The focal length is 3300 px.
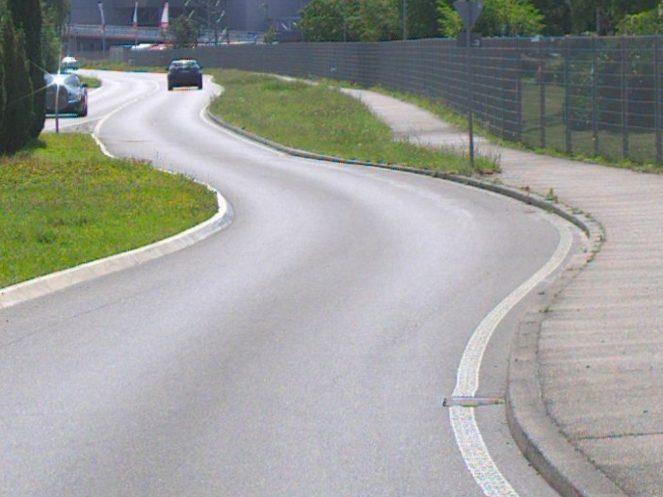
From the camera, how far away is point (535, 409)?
50.8ft

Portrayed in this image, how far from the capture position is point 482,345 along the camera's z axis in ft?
65.2

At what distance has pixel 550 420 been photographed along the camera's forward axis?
1469 centimetres

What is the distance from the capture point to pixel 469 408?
1598cm

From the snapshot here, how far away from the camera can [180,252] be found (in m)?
30.1

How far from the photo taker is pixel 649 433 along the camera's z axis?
13744 millimetres

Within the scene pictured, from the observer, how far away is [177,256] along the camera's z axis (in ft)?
96.7

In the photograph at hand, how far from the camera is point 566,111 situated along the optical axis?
60614mm
